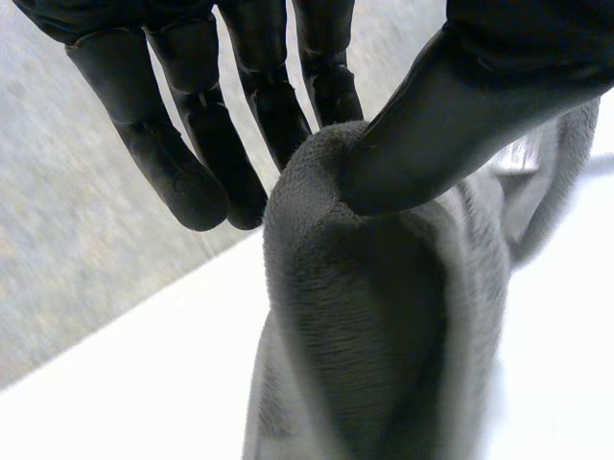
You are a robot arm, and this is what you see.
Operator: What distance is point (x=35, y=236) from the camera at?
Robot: It's roughly 23.8in from the lens.
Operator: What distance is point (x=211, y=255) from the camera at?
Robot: It's roughly 29.7in from the lens.
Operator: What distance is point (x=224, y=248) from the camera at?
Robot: It's roughly 30.1in from the lens.
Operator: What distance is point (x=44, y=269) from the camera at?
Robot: It's roughly 24.0in from the lens.
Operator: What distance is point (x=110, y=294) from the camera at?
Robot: It's roughly 26.0in from the lens.
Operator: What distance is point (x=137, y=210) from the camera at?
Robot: It's roughly 26.8in from the lens.
